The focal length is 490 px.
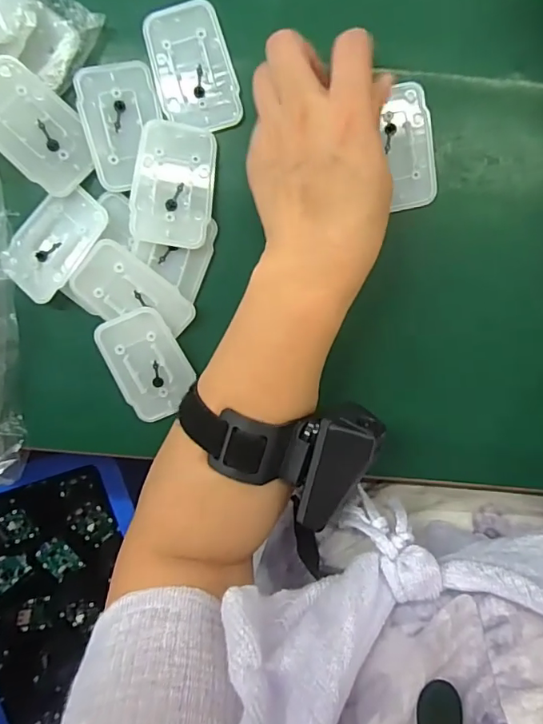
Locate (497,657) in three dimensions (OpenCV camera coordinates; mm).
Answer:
(94, 122, 208)

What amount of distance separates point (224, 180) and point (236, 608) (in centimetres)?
22.9

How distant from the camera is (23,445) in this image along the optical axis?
1.058 feet

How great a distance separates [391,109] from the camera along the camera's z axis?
0.278 m

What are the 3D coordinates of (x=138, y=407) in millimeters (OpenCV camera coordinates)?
(-83, 28, 313)

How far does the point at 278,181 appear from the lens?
0.245m

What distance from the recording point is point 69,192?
289mm

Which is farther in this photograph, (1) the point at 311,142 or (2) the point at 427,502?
(2) the point at 427,502

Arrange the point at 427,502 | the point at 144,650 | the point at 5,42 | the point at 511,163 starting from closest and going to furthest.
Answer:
1. the point at 144,650
2. the point at 5,42
3. the point at 511,163
4. the point at 427,502

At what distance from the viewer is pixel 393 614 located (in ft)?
0.796

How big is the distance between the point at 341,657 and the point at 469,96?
0.298 meters

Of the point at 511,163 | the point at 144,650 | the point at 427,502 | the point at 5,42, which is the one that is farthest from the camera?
the point at 427,502

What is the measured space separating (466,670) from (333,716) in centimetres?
6.5

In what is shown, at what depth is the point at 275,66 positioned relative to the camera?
0.239 m

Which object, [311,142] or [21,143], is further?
[21,143]

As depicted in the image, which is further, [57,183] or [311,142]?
[57,183]

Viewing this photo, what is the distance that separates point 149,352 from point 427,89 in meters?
0.226

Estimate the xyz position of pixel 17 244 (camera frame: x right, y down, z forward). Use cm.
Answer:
(-14.8, -6.9, 29.1)

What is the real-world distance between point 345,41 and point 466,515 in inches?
11.75

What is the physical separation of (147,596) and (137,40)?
0.300 meters

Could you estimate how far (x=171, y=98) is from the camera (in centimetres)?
28.1

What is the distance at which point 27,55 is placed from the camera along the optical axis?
0.864 feet

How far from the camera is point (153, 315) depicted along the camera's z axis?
0.971 ft
